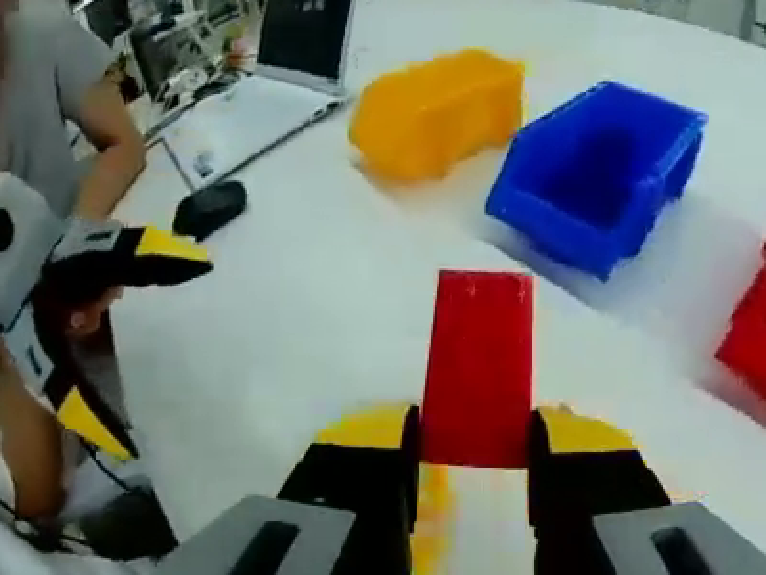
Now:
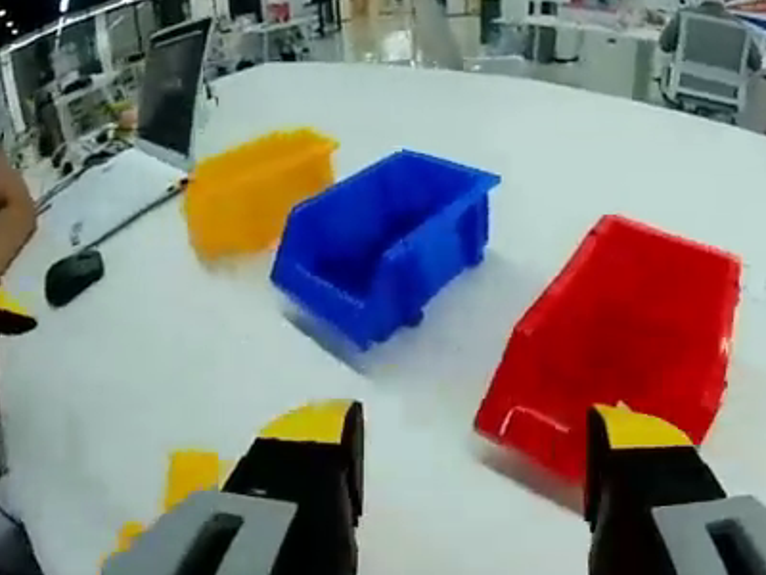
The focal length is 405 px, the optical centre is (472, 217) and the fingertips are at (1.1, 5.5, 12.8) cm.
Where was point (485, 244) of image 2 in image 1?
[688, 179]
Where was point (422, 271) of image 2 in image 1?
[654, 202]
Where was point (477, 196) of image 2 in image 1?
[695, 132]
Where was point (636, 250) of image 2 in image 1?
out of view
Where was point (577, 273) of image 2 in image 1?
out of view
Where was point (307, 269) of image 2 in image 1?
[534, 196]
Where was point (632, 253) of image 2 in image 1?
out of view
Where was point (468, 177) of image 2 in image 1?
[678, 113]
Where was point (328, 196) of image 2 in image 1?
[549, 122]
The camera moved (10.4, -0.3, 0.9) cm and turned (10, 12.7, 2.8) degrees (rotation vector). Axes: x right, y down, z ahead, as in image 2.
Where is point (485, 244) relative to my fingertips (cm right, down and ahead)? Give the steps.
Same point in image 1: (688, 179)
Lens distortion: too large to triangulate
Estimated depth ≈ 34.9 cm
Right of the camera = (x - centre x) * depth / focal length = (485 - 472) * 34.9 / 405 = 1.1 cm
Down from the camera = (y - centre y) * depth / focal length = (244 - 217) * 34.9 / 405 = 2.3 cm
From the fingertips = (right, down, depth) - fingertips = (1.1, 2.3, 34.9) - (1.1, 5.5, 12.8) = (0.0, -3.2, 22.1) cm
Is that point where the fingertips would close? no
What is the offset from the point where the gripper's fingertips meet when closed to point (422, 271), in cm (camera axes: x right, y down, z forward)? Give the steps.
Same point in image 1: (654, 202)
Lens distortion: too large to triangulate
Estimated depth ≈ 27.7 cm
Right of the camera = (x - centre x) * depth / focal length = (422 - 472) * 27.7 / 405 = -3.4 cm
Down from the camera = (y - centre y) * depth / focal length = (271 - 217) * 27.7 / 405 = 3.7 cm
From the fingertips = (right, down, depth) - fingertips = (-3.4, 3.7, 27.7) - (1.1, 5.5, 12.8) = (-4.5, -1.8, 14.9) cm
Is that point where the fingertips would close? no
